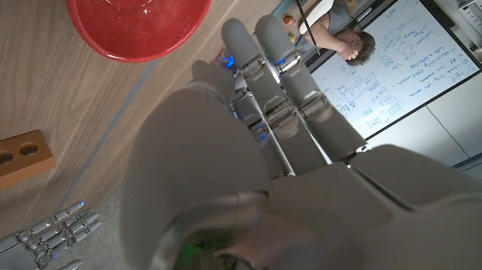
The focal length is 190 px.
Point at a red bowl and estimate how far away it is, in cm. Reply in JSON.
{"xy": [138, 7], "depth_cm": 25.0}
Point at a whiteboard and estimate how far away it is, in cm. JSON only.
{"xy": [419, 64], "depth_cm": 152.7}
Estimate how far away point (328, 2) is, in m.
0.97
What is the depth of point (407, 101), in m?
1.59
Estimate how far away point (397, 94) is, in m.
1.61
